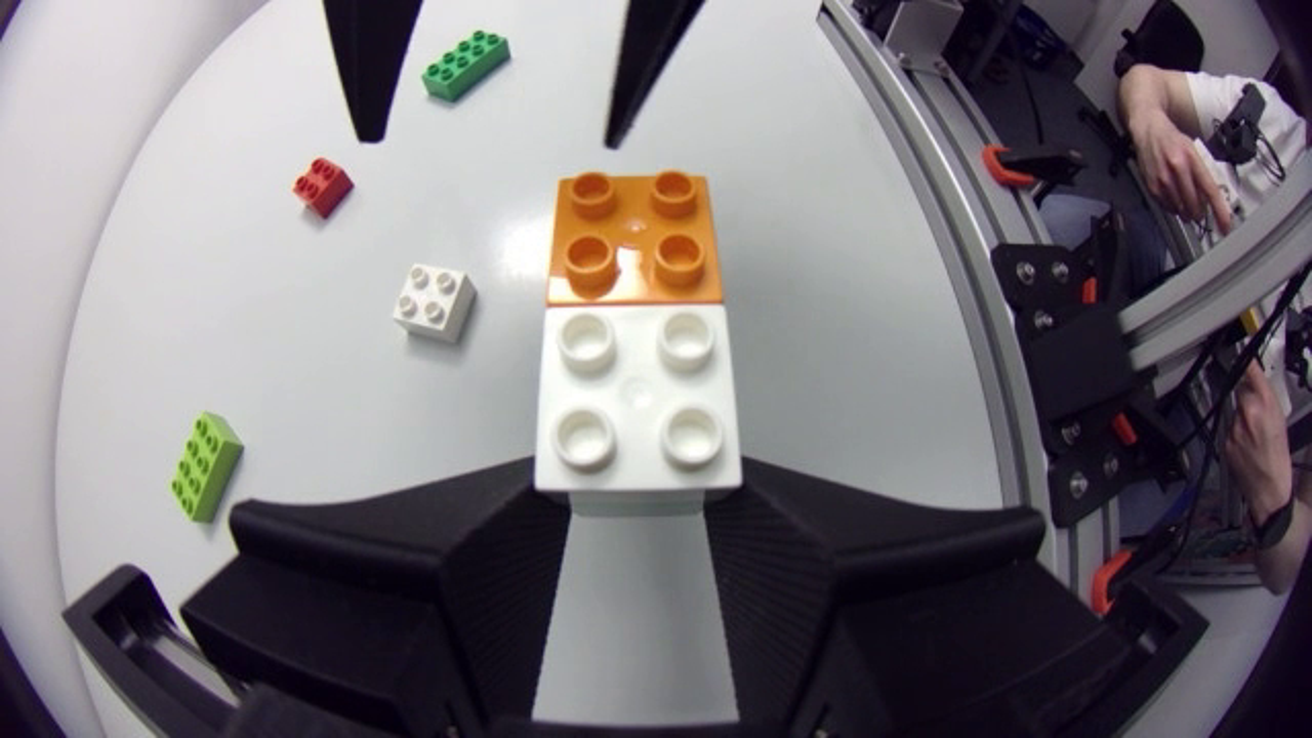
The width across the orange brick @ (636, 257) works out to 3.0 cm.
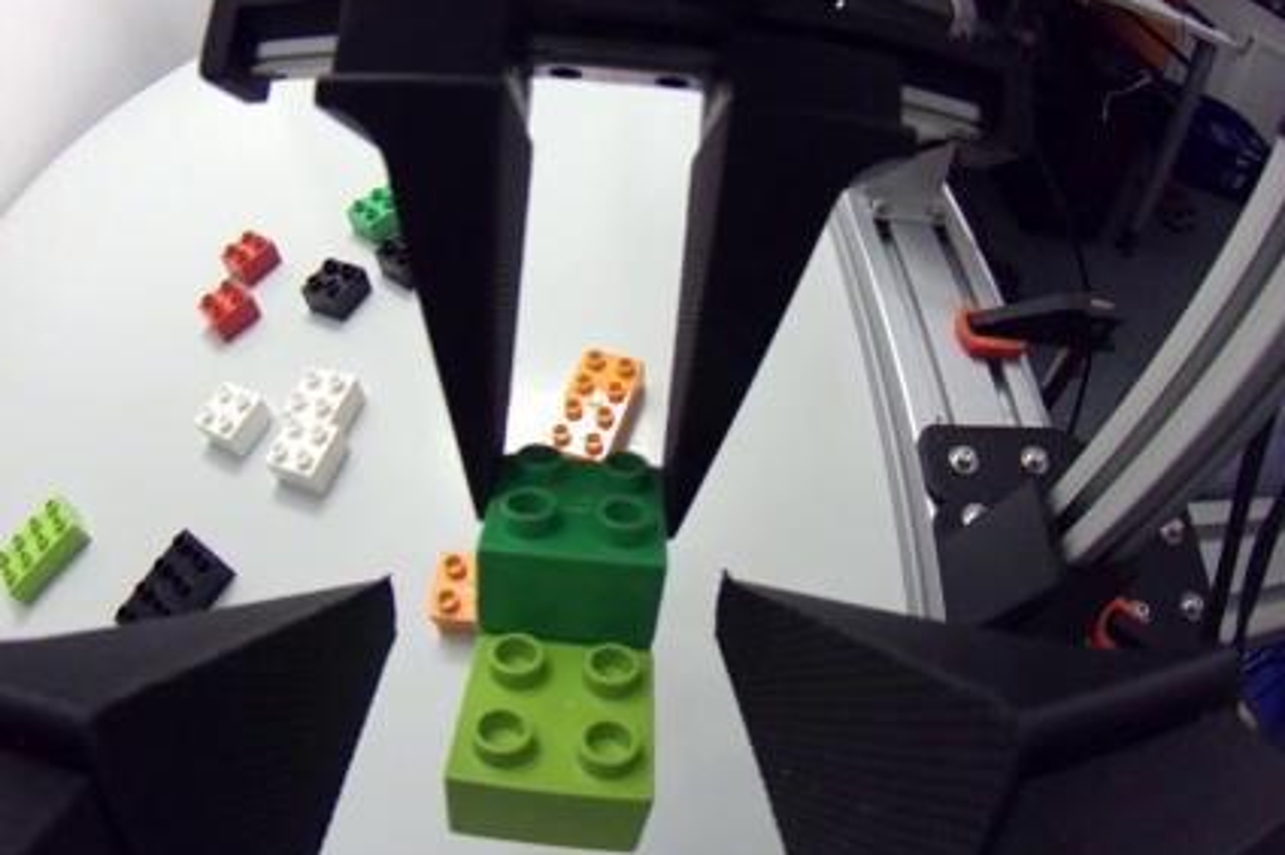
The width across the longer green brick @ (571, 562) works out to 3.0 cm.
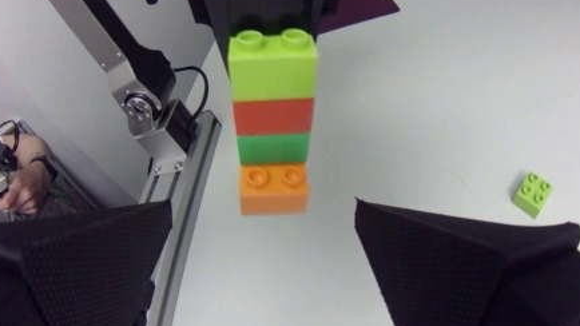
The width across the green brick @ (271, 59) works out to 3.1 cm.
